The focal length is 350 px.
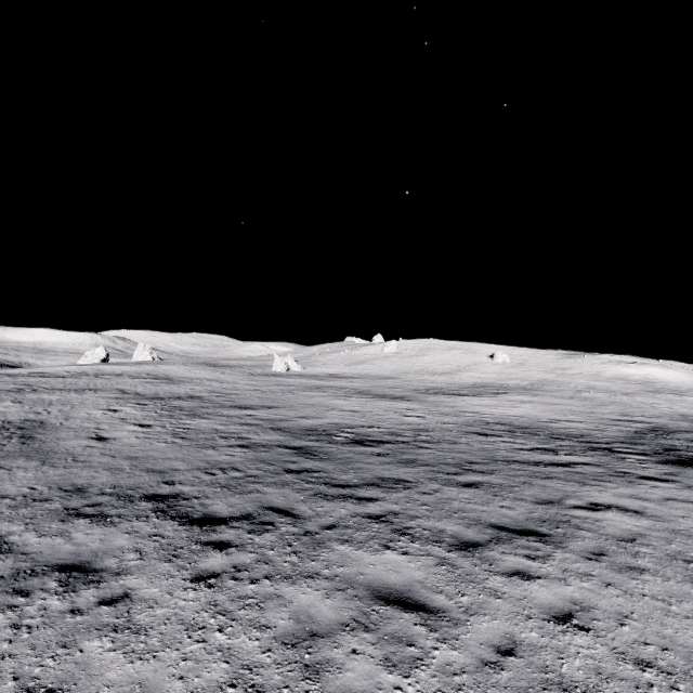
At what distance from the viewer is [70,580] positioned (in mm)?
5699

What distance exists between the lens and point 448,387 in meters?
47.2

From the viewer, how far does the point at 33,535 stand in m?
6.99

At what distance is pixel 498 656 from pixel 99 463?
1235 centimetres

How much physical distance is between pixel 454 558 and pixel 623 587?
290cm

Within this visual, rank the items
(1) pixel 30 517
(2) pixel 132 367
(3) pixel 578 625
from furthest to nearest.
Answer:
1. (2) pixel 132 367
2. (1) pixel 30 517
3. (3) pixel 578 625

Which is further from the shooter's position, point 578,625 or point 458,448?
point 458,448

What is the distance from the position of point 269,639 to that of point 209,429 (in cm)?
1420

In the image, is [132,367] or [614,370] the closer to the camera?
[132,367]

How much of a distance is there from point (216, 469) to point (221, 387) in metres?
27.7

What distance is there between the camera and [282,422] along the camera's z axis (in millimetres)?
20266

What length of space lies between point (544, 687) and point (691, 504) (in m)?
10.1

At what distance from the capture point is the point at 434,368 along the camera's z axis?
66375mm

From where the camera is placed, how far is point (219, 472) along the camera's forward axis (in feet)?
36.9

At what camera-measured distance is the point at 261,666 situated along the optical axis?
4301mm

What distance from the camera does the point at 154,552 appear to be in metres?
6.62

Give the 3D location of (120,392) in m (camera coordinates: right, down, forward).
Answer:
(-19.21, 3.92, 29.48)

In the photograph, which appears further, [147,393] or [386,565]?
[147,393]

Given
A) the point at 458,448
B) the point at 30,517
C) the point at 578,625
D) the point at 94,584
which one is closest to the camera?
the point at 578,625

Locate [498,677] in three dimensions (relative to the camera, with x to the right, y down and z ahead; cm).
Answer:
(189, 411, 430)

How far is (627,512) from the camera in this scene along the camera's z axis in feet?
31.4

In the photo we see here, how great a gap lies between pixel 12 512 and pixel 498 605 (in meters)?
10.3

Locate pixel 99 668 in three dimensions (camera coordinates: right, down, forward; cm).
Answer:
(-297, 387, 416)
